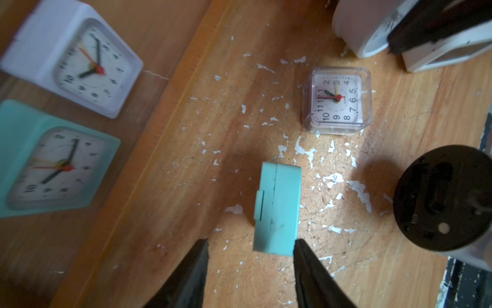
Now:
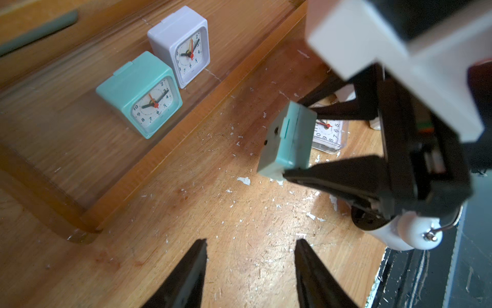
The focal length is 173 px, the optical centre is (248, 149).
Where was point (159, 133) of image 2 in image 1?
[111, 183]
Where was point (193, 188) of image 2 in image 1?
[172, 239]
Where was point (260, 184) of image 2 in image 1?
hidden
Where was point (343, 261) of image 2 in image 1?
[391, 277]
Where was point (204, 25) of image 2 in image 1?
[91, 15]
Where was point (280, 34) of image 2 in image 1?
out of view
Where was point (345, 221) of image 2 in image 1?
[386, 222]
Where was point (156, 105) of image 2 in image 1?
[68, 168]
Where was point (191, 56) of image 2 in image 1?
[99, 71]
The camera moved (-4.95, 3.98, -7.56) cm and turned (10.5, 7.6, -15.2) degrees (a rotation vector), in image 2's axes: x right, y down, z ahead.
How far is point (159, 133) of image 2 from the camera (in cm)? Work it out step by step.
Match in image 1: (111, 183)
Lens distortion: small
Corrected for the turn = (111, 183) rotated by (-10.5, -7.6, 15.2) degrees = (53, 176)
Parallax in x = 53 - 159 = -106 px
Pixels from centre = 53 - 248 = -195 px
Depth = (focal length * move right - pixels from centre * move ahead) / parallax = (173 * (-4.95) - (-195) * (-7.56)) / (-106) = (-856.35 - 1474.2) / (-106) = -2330.55 / (-106) = 22.0 cm
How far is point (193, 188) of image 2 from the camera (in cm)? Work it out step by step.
Match in image 1: (172, 239)
Lens distortion: small, but non-square pixels can throw off triangulation
Estimated depth ≈ 21.6 cm
